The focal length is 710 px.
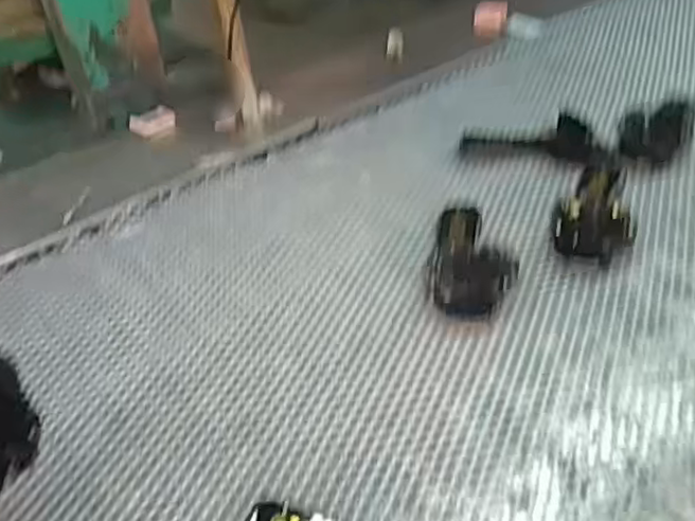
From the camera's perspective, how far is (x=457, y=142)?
116.3 cm

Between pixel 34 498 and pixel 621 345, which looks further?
pixel 621 345

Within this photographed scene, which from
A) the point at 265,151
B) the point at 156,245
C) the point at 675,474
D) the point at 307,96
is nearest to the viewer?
the point at 675,474

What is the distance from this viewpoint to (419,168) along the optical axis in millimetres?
1122

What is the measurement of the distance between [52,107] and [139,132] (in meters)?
0.311

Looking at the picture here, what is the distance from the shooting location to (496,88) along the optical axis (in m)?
1.307

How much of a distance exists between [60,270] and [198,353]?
0.263 metres

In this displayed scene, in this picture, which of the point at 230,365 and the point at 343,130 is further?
the point at 343,130

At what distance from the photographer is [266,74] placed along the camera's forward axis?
2126mm

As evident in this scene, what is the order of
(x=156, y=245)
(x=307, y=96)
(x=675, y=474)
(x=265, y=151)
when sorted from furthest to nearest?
(x=307, y=96)
(x=265, y=151)
(x=156, y=245)
(x=675, y=474)

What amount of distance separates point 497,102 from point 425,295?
524mm

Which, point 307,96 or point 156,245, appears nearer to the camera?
point 156,245

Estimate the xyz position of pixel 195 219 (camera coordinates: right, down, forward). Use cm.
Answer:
(-22.3, -6.0, 105.0)

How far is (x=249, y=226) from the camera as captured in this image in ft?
3.421

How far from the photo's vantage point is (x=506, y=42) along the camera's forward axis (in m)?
1.429

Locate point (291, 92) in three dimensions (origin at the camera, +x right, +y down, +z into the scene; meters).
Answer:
(-0.157, -0.475, 2.014)

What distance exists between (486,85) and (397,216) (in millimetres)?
427

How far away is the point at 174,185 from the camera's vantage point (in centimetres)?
112.1

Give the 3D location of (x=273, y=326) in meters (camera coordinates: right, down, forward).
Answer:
(-0.091, 0.082, 0.881)

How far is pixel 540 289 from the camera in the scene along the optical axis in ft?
2.919

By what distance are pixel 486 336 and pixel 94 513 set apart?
1.507 feet

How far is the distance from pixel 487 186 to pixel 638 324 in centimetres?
32.4

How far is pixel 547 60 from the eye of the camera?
138.0 cm
